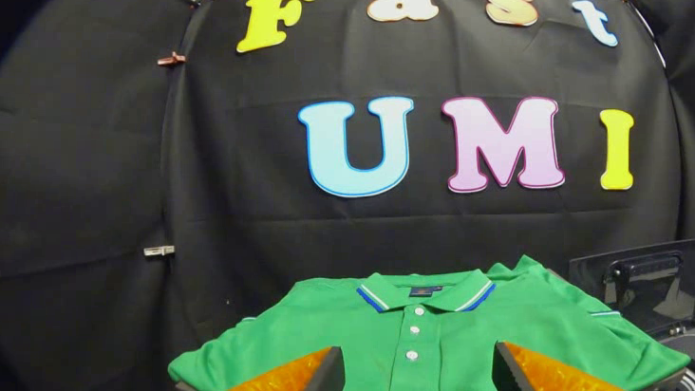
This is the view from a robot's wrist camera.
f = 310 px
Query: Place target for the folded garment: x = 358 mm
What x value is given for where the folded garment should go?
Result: 358 mm
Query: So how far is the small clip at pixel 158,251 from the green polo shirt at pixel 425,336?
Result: 37.3 inches
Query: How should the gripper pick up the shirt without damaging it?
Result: Pinch a fold of the fabric gently and lift slowly, keeping clear of the buttons.
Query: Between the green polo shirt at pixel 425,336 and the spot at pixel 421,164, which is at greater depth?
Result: The spot at pixel 421,164
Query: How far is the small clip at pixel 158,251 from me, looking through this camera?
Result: 34.3 inches
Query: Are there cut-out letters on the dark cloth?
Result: Yes, there are cut-out letters on the dark cloth.
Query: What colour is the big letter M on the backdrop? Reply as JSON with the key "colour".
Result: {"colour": "pink"}
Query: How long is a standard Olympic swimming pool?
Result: 50 metres
